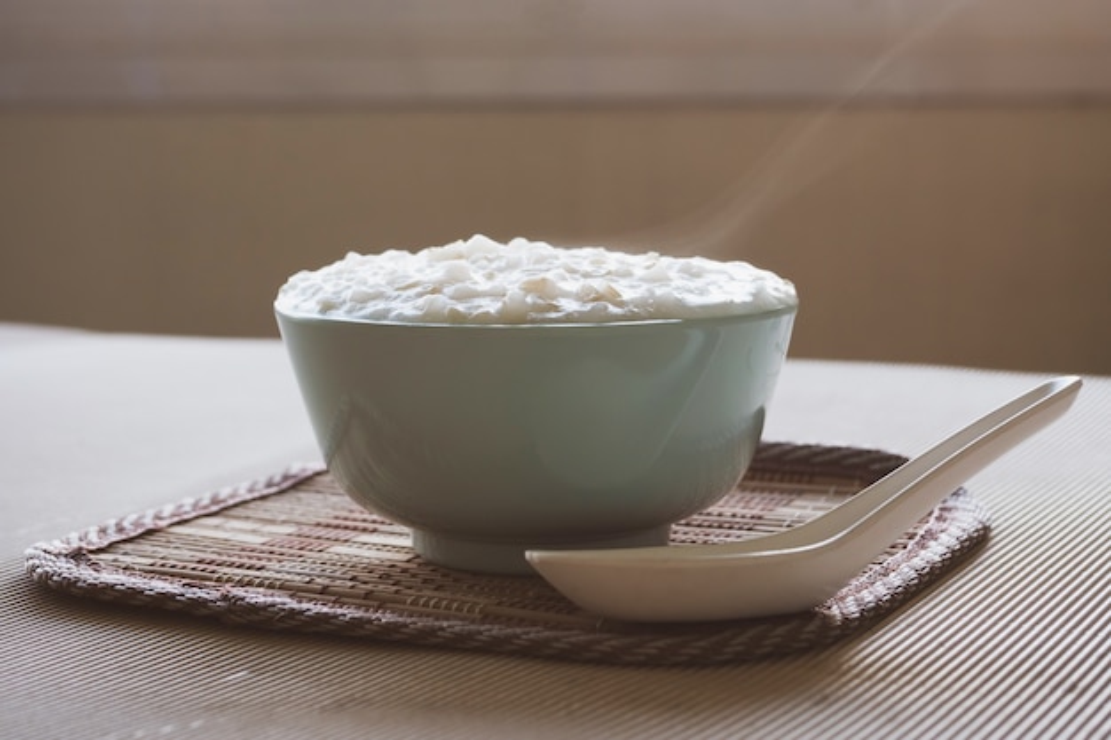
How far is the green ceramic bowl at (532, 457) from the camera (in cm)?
58.5
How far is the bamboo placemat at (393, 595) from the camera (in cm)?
59.1
